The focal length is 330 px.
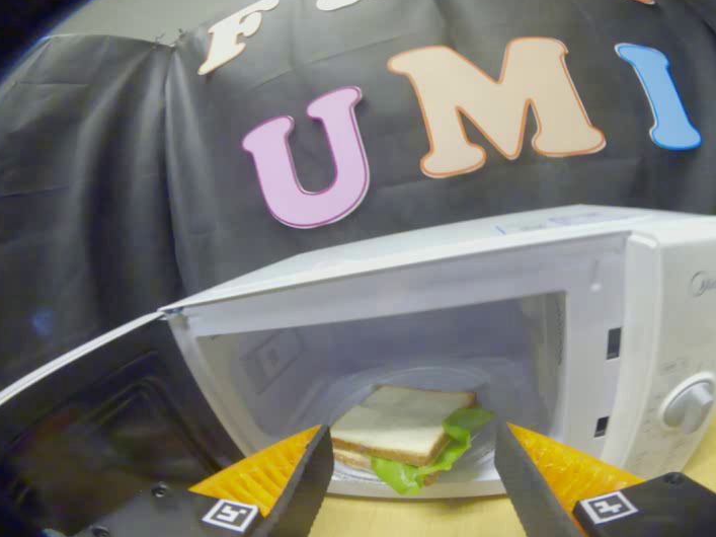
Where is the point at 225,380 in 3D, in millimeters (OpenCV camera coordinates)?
(-120, 107, 251)

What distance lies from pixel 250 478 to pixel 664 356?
22.6 centimetres

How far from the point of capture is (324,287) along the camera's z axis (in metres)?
0.20

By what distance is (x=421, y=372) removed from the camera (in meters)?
0.43

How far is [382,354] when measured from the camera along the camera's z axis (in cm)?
47.2

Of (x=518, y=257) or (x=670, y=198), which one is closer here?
(x=518, y=257)

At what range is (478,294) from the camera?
17.2 centimetres

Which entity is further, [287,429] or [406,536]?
[287,429]

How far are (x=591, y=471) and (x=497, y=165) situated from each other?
1.900 feet

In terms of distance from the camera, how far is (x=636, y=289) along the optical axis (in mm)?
130

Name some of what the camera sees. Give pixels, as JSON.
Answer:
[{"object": "round white dial", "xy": [691, 402]}]

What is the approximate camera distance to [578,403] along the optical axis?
6.54 inches

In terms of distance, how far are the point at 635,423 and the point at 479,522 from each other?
186 mm

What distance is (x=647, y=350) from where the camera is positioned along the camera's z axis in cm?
12.5

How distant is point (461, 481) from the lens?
0.22 m

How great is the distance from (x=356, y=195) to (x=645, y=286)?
0.54m

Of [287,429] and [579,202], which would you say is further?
[579,202]

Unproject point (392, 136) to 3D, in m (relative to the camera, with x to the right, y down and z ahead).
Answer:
(0.057, -0.289, 0.573)
